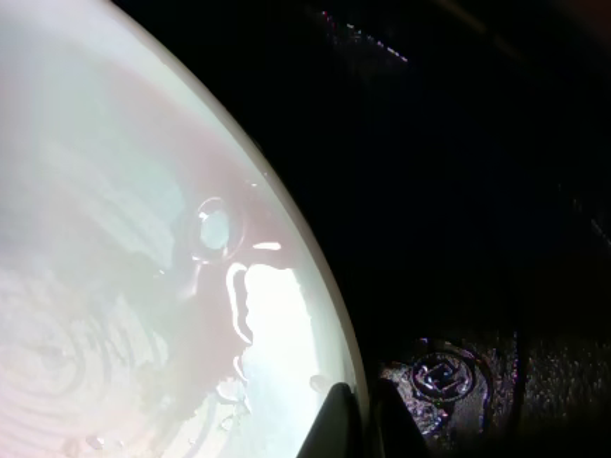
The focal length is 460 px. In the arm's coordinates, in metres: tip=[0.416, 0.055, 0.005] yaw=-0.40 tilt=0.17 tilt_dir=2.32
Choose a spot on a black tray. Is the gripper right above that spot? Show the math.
Black tray: at (447, 378)
Where the gripper would land: (350, 416)
Gap right in the image ≈ 0.019 m
Gap up in the image ≈ 0.004 m
Image right, in the arm's axes = (cos(yaw), sin(yaw)) = (cos(-0.40), sin(-0.40)) = (0.921, -0.389)
Image up, in the arm's axes = (-sin(yaw), cos(yaw)) = (0.389, 0.921)
Move = gap right × image right + gap up × image up = 0.019 × (0.921, -0.389) + 0.004 × (0.389, 0.921) = (0.019, -0.004) m
Goal = tip + move = (0.416, 0.055) + (0.019, -0.004) = (0.435, 0.051) m
Distance to move = √(0.019² + (-0.004)²) = 0.019 m
Lined up (within 0.02 m)? 0.019 < 0.02, so yes
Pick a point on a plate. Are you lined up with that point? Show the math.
Plate: at (90, 283)
Where the gripper would land: (350, 416)
Gap right in the image ≈ -0.063 m
Gap up in the image ≈ 0.022 m
Image right, in the arm's axes = (cos(yaw), sin(yaw)) = (cos(-0.40), sin(-0.40)) = (0.921, -0.389)
Image up, in the arm's axes = (-sin(yaw), cos(yaw)) = (0.389, 0.921)
Move = gap right × image right + gap up × image up = -0.063 × (0.921, -0.389) + 0.022 × (0.389, 0.921) = (-0.049, 0.045) m
Goal = tip + move = (0.416, 0.055) + (-0.049, 0.045) = (0.367, 0.100) m
Distance to move = √((-0.049)² + 0.045²) = 0.067 m
Lined up (within 0.02 m)? 0.067 ≥ 0.02, so no
